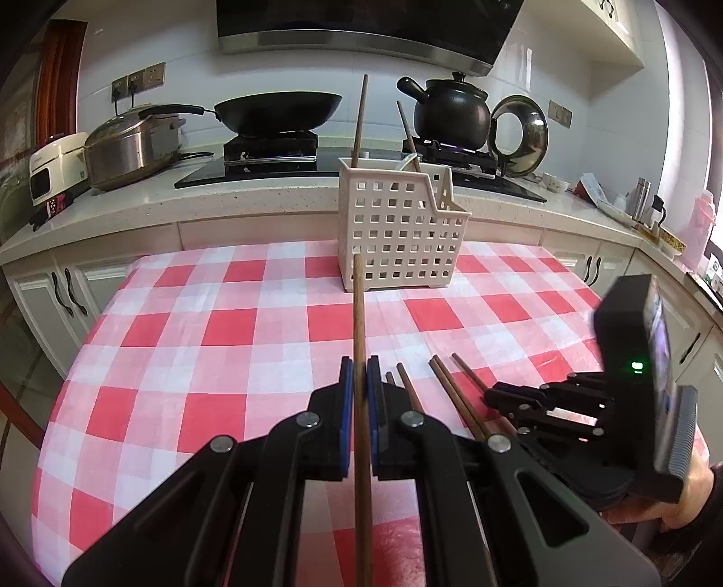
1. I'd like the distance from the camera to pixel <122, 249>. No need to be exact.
15 in
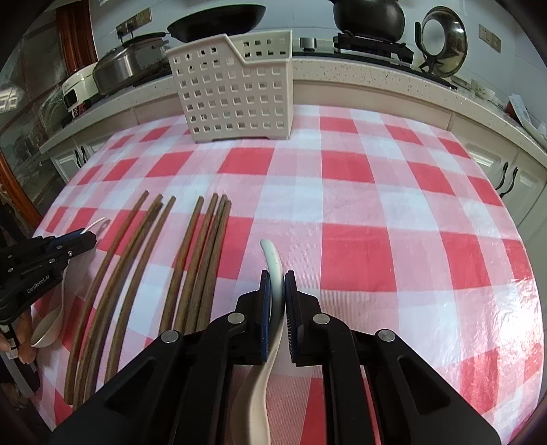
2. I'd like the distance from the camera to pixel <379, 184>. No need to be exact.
8 in
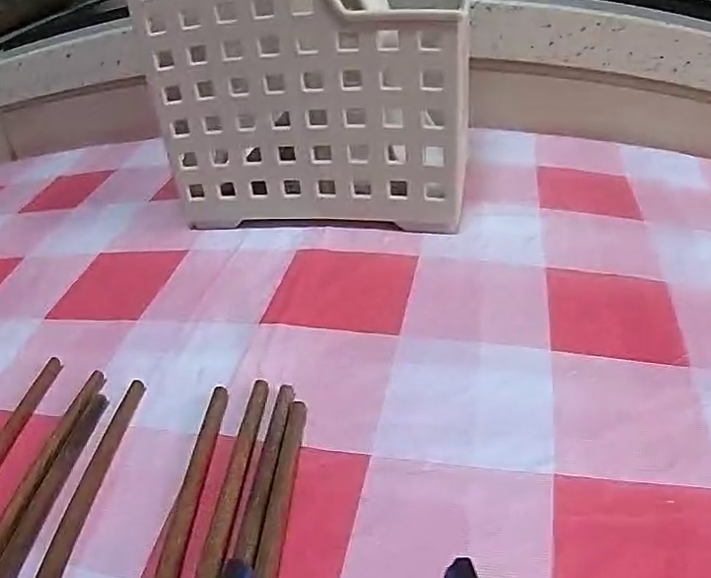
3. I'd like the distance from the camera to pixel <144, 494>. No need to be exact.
7 in
